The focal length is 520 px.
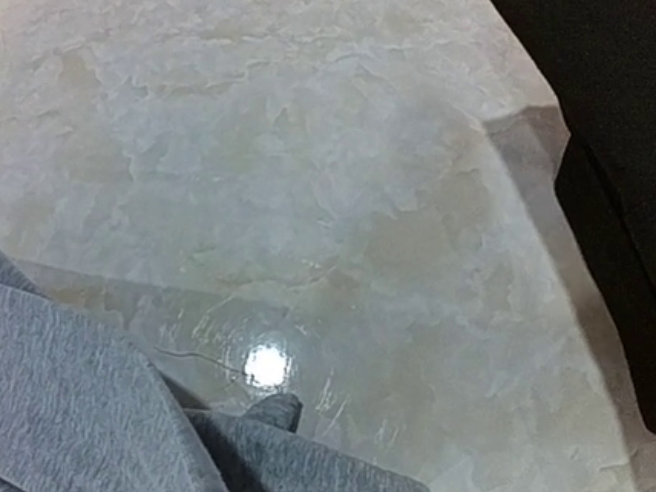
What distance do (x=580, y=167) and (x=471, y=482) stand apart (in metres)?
0.169

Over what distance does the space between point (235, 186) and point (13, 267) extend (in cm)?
13.9

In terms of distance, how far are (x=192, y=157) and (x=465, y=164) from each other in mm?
157

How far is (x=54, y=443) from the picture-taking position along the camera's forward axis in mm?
210

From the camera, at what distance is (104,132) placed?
0.301 meters

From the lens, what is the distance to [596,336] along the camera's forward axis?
25.3cm

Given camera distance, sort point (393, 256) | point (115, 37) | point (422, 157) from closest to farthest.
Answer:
point (393, 256), point (422, 157), point (115, 37)

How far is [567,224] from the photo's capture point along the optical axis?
27.7cm

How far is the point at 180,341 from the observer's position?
0.252 m

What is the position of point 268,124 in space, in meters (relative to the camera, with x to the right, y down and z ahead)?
(-0.034, -0.071, 0.301)

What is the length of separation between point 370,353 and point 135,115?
7.94 inches

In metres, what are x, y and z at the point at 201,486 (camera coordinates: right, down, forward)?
(-0.053, 0.102, 0.202)

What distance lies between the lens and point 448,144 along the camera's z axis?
0.296 meters

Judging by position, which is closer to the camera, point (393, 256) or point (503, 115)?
point (393, 256)

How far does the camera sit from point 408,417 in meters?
0.238

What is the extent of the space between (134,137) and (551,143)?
254 millimetres

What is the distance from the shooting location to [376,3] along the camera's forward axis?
13.47 inches

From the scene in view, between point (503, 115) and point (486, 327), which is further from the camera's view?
point (503, 115)

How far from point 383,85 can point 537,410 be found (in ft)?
0.678

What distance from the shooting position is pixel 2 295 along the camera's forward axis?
0.759ft

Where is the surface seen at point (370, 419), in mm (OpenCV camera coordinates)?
(21, 81, 238)

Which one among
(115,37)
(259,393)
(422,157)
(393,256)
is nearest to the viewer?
(259,393)

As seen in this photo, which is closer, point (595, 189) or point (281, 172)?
point (595, 189)
